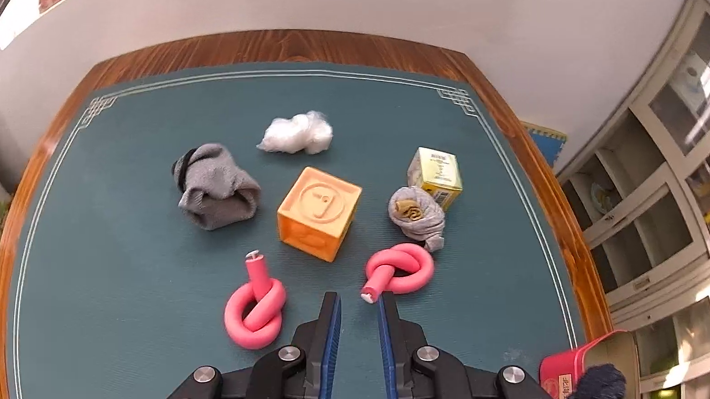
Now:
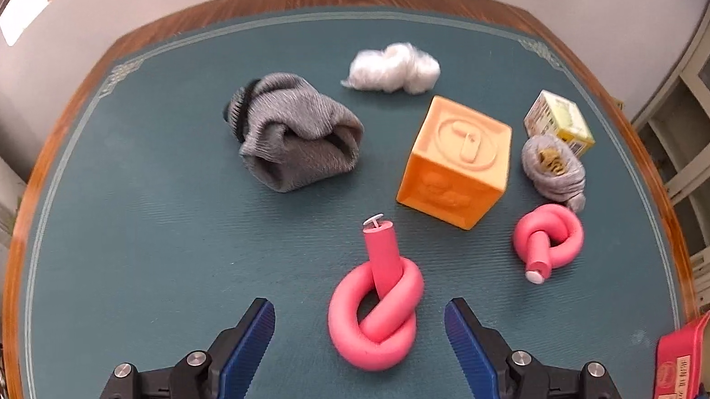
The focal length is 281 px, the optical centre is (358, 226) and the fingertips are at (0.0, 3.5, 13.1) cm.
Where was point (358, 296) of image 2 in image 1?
[243, 302]
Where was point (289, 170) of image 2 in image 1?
[209, 217]
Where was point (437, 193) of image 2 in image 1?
[302, 237]
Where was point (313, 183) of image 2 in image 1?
[227, 225]
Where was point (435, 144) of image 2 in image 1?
[296, 204]
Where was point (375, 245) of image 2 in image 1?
[252, 270]
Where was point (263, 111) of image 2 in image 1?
[192, 178]
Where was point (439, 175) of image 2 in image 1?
[299, 226]
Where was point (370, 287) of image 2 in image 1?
[252, 297]
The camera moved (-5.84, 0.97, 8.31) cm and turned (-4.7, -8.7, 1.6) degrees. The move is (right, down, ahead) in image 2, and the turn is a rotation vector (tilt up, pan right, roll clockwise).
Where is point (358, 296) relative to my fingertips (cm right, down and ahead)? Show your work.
In image 1: (243, 302)
Lens distortion: too large to triangulate
Depth ≈ 14.2 cm
Right of the camera = (x - centre x) × depth / focal length = (358 - 358) × 14.2 / 281 = 0.0 cm
Down from the camera = (y - centre y) × depth / focal length = (296 - 226) × 14.2 / 281 = 3.5 cm
From the fingertips = (right, down, depth) - fingertips = (0.0, 3.5, 14.2) - (0.0, 3.5, 13.1) = (0.0, 0.0, 1.1) cm
Between the fingers? maybe
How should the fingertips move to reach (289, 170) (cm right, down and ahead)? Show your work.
In image 1: (209, 217)
Lens distortion: too large to triangulate
Depth ≈ 16.5 cm
Right of the camera ≈ -4.2 cm
Down from the camera ≈ -3.4 cm
From the fingertips = (right, down, depth) - fingertips = (-4.2, -3.4, 16.5) - (0.0, 3.5, 13.1) = (-4.2, -6.9, 3.4) cm
Between the fingers? no
